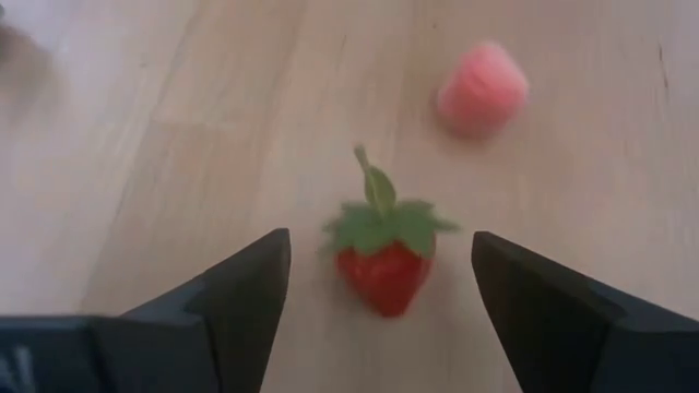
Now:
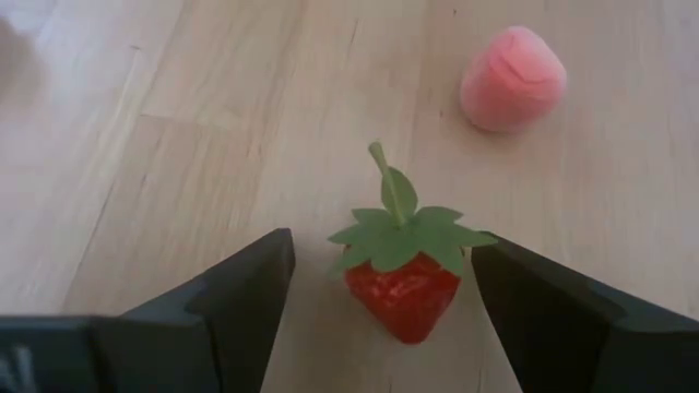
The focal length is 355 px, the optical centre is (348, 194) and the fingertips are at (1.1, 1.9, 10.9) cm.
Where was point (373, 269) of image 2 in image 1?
[356, 253]
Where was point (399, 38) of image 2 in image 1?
[384, 51]
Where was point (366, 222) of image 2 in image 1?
[352, 213]
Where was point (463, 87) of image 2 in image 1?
[439, 96]
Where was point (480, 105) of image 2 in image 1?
[454, 112]
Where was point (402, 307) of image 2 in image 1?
[383, 284]
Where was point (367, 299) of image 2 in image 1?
[352, 279]
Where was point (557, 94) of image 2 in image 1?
[520, 103]
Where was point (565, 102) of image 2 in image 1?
[528, 109]
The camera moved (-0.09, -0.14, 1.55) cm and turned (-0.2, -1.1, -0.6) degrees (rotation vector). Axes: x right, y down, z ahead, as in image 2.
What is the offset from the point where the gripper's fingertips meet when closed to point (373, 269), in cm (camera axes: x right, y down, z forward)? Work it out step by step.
Same point in image 1: (356, 253)
Lens distortion: small
Corrected for the turn = (356, 253) rotated by (0.2, 1.1, 0.6) degrees = (362, 252)
Shift in y = 252 − 269 = -17 px
Pixels from centre = 252 − 194 = 58 px
Depth = (focal length × move down − pixels from centre × move ahead) ÷ shift = (355 × (-0.14) − 58 × 1.55) ÷ (-17) = (-49.7 − 89.9) ÷ (-17) = -139.6 ÷ (-17) = 8.2 cm
Right of the camera = (x − centre x) × depth ÷ focal length = (373 − 348) × 8.2 ÷ 355 = 0.6 cm
Down from the camera = (y − centre y) × depth ÷ focal length = (269 − 194) × 8.2 ÷ 355 = 1.7 cm
From the fingertips = (right, down, depth) − fingertips = (0.6, 1.7, 8.2) − (1.1, 1.9, 10.9) = (-0.5, -0.2, -2.7) cm
Between the fingers? maybe
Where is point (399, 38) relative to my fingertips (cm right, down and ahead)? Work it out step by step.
Same point in image 1: (384, 51)
Lens distortion: small
Corrected for the turn = (384, 51) rotated by (0.2, 1.1, 0.6) degrees = (392, 50)
Shift in y = 50 − 38 = 12 px
Pixels from centre = 50 − 194 = -144 px
Depth = (focal length × move down − pixels from centre × move ahead) ÷ shift = (355 × (-0.14) − (-144) × 1.55) ÷ 12 = (-49.7 − (-223.2)) ÷ 12 = 173.5 ÷ 12 = 14.5 cm
Right of the camera = (x − centre x) × depth ÷ focal length = (399 − 348) × 14.5 ÷ 355 = 2.1 cm
Down from the camera = (y − centre y) × depth ÷ focal length = (38 − 194) × 14.5 ÷ 355 = -6.4 cm
From the fingertips = (right, down, depth) − fingertips = (2.1, -6.4, 14.5) − (1.1, 1.9, 10.9) = (1.0, -8.3, 3.6) cm
Between the fingers? no
